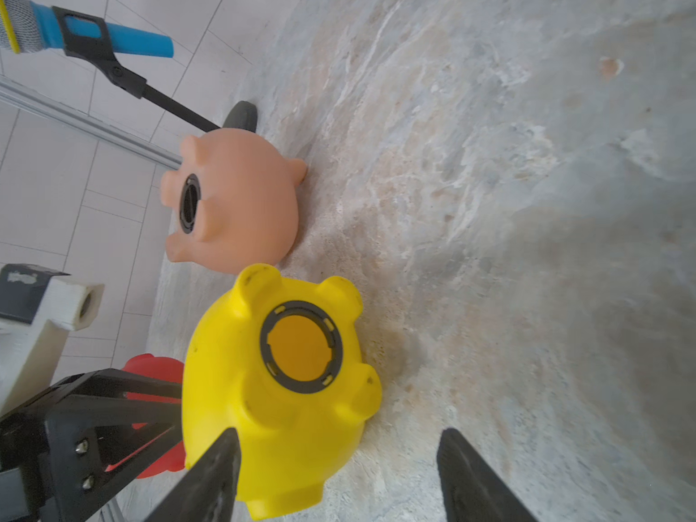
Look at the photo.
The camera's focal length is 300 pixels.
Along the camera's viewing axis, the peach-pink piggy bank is 0.223 metres out.
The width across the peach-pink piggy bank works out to 0.120 metres.
